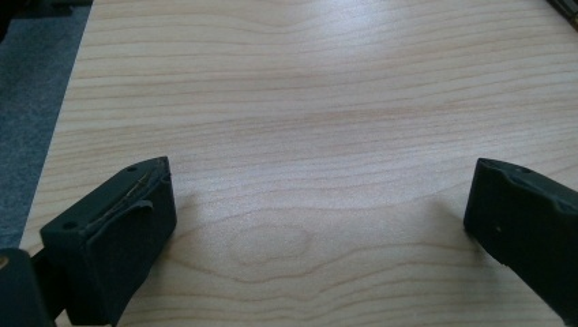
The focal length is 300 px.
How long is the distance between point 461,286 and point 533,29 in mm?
120

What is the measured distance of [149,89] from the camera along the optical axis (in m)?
0.119

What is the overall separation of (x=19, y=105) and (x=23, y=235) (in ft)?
3.475

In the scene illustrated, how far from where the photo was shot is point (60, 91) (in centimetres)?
87.9

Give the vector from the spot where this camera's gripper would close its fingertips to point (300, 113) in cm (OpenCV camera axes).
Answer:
(-0.5, -2.1, 0.2)

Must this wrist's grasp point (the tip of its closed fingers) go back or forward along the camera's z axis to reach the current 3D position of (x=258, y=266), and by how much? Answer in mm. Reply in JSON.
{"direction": "back", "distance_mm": 21}

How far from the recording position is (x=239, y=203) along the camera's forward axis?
0.099 metres

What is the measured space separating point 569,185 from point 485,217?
1.96 inches

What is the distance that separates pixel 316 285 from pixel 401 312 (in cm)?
2.5

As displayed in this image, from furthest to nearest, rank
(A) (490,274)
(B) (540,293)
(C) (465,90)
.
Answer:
(C) (465,90), (A) (490,274), (B) (540,293)

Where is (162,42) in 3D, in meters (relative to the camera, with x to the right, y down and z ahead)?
(-0.055, -0.053, 0.129)

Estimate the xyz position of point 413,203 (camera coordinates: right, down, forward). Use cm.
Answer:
(4.1, 1.3, 9.8)

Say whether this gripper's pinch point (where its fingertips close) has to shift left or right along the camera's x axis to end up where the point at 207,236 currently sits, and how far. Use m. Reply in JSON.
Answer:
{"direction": "left", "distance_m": 0.036}

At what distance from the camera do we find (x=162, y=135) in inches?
4.33

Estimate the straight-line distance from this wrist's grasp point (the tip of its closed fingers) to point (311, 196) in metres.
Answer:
0.015

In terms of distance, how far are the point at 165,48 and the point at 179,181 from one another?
0.063 m

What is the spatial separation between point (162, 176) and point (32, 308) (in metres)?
0.038

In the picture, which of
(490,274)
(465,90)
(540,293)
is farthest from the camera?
(465,90)

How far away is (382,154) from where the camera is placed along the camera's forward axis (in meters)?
0.106

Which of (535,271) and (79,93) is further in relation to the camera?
(79,93)

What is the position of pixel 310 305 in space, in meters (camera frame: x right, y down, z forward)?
(0.006, 0.041, 0.086)

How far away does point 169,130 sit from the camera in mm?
111

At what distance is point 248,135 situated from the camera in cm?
11.0

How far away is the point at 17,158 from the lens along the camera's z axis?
0.788 m

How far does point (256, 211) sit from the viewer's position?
98 millimetres

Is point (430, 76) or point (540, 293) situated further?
point (430, 76)

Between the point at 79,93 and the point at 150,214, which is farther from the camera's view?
the point at 79,93
